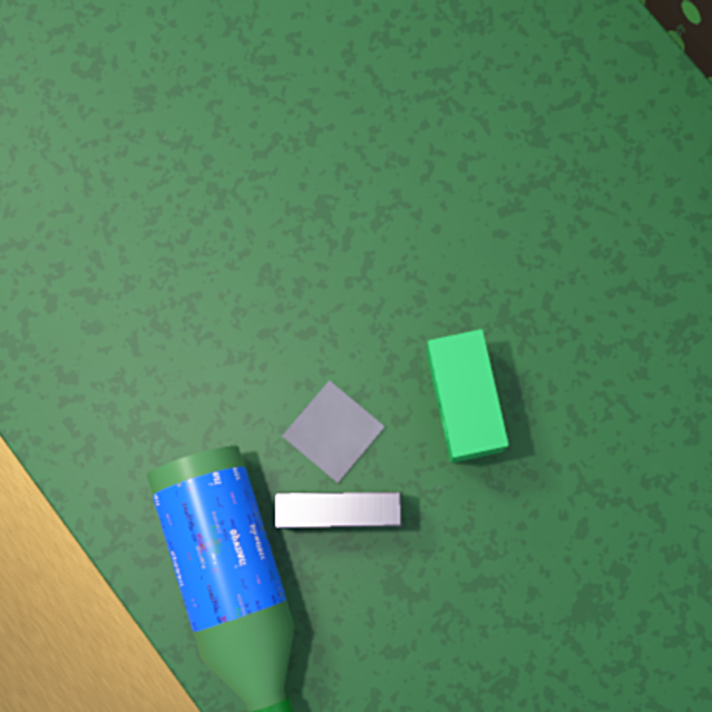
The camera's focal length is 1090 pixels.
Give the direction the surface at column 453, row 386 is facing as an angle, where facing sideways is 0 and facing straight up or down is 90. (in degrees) Approx. 90 deg
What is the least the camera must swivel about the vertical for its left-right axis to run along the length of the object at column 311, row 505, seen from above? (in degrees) Approx. 0 deg
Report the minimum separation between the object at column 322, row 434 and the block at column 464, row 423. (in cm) Approx. 4.0 cm
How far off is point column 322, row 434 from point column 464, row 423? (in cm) Approx. 11.1 cm
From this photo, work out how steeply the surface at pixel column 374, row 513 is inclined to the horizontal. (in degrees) Approx. 0 deg
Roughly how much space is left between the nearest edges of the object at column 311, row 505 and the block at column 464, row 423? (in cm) Approx. 4.1 cm
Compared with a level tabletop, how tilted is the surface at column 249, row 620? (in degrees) Approx. 19 deg
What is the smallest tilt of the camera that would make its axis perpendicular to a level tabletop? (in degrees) Approx. 10 deg
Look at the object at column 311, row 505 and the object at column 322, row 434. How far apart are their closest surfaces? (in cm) Approx. 0.8 cm
